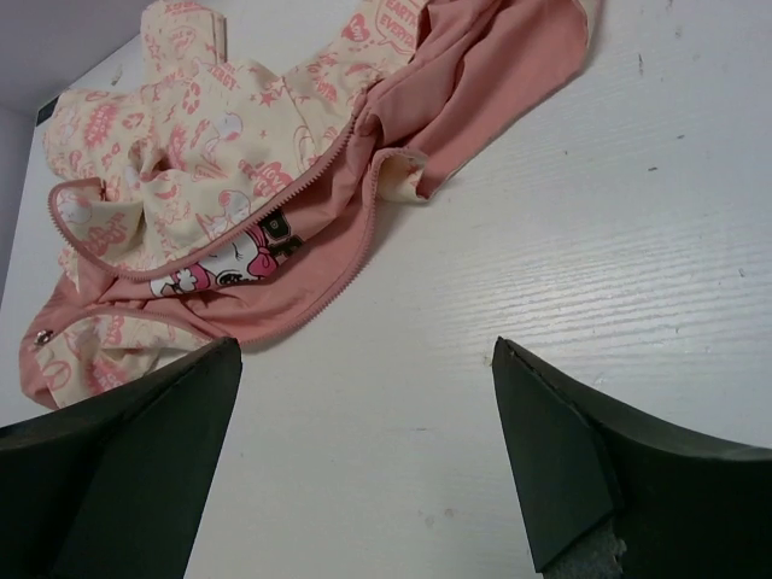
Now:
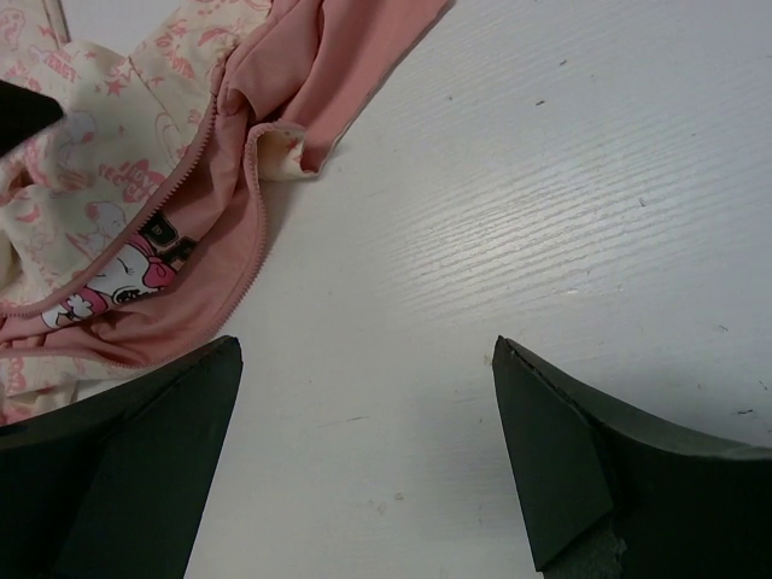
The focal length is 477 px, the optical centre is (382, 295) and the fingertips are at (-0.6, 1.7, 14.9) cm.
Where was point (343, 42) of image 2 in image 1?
[475, 91]
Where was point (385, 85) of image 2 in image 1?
[506, 132]
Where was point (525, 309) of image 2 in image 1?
[607, 354]
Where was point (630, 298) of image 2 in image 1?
[716, 360]
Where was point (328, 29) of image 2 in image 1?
[465, 78]
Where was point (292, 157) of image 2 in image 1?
[410, 181]
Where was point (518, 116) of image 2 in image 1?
[628, 177]
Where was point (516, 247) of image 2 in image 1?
[608, 295]
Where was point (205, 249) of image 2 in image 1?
[309, 250]
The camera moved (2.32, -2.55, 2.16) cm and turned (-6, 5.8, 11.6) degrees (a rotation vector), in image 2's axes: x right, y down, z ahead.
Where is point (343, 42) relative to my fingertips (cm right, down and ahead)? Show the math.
Match in image 1: (475, 91)
Lens distortion: small
With the camera's turn undone = (475, 91) rotated by (6, -5.8, -11.6) degrees = (380, 21)
Parallax in x = 380 - 343 = 37 px
Pixels from centre = 380 - 382 = -2 px
Depth = (focal length * move right - pixels from centre * move ahead) / parallax = (477 * 2.32 - (-2) * 2.16) / 37 = (1106.64 - (-4.32)) / 37 = 1110.96 / 37 = 30.0 cm
Right of the camera ≈ -2.5 cm
Down from the camera ≈ -16.1 cm
From the fingertips = (right, down, depth) - fingertips = (-2.5, -16.1, 30.0) - (-0.6, 1.7, 14.9) = (-1.9, -17.8, 15.1) cm
Between the fingers? no
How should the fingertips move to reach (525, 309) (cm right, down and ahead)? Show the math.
Match in image 1: (607, 354)
Lens distortion: small
With the camera's turn undone = (607, 354) rotated by (6, -5.8, -11.6) degrees = (552, 263)
Parallax in y = 263 - 309 = -46 px
Pixels from centre = 263 - 295 = -32 px
Depth = (focal length * move down - pixels from centre * move ahead) / parallax = (477 * (-2.55) - (-32) * 2.16) / (-46) = (-1216.35 - (-69.12)) / (-46) = -1147.23 / (-46) = 24.9 cm
Right of the camera = (x - centre x) * depth / focal length = (525 - 382) * 24.9 / 477 = 7.5 cm
Down from the camera = (y - centre y) * depth / focal length = (309 - 295) * 24.9 / 477 = 0.7 cm
From the fingertips = (right, down, depth) - fingertips = (7.5, 0.7, 24.9) - (-0.6, 1.7, 14.9) = (8.1, -1.0, 10.0) cm
Between the fingers? no
